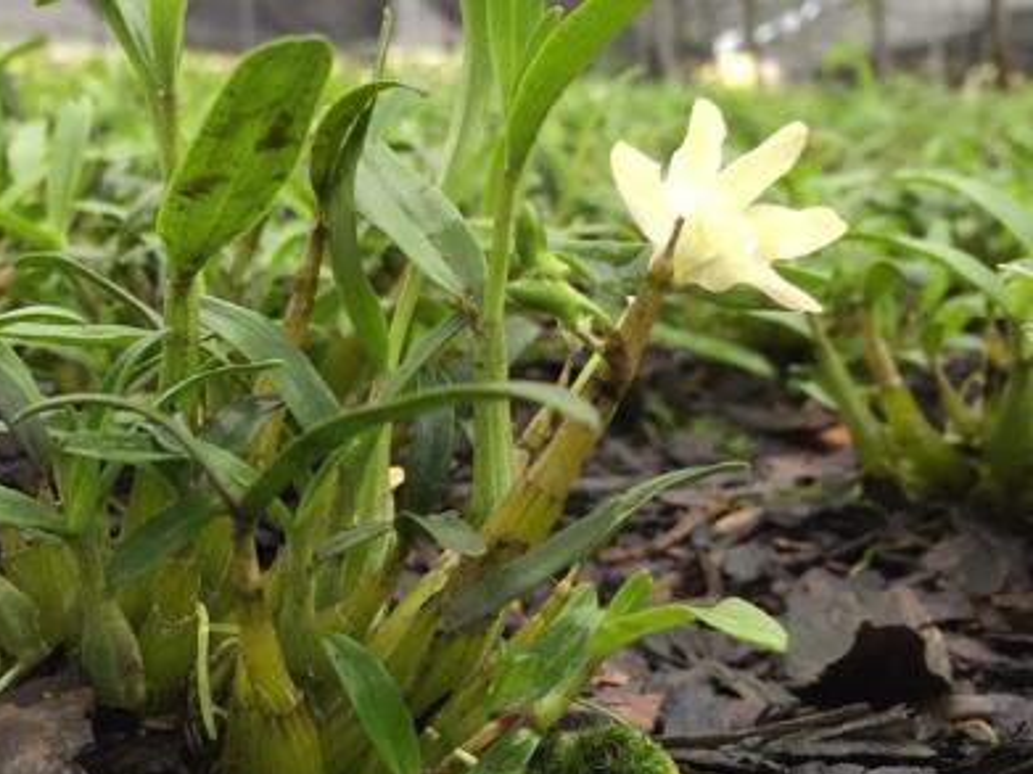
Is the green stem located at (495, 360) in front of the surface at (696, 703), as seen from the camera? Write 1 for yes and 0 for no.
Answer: 1
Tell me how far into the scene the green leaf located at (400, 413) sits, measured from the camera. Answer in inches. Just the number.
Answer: 14.4
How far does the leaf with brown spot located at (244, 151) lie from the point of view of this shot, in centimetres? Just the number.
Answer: 39.3
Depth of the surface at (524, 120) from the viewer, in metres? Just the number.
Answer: 0.400
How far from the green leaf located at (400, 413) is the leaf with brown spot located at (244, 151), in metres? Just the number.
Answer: 0.063
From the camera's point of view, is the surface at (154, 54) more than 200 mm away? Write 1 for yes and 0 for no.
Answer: 1
